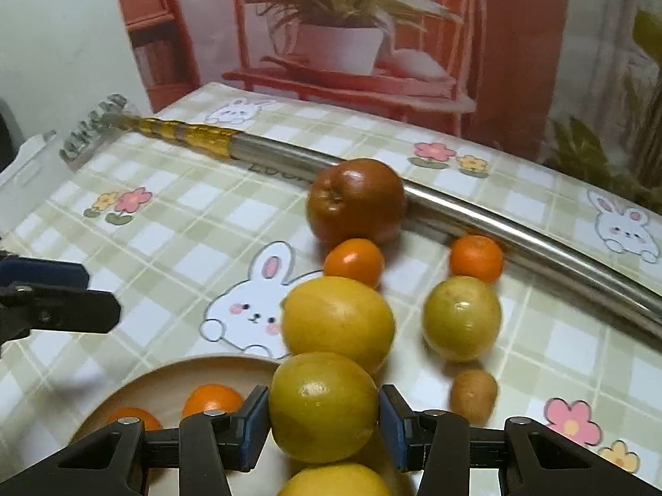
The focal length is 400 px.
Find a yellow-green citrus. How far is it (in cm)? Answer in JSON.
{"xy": [323, 407], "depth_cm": 12.6}
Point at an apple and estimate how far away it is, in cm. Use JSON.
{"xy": [356, 201], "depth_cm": 23.9}
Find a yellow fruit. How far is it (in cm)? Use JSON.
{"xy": [333, 484], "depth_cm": 13.7}
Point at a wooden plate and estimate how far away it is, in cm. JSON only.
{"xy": [174, 383], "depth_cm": 20.8}
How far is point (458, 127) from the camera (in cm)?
55.1
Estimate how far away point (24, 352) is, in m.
0.252
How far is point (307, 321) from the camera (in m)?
0.197
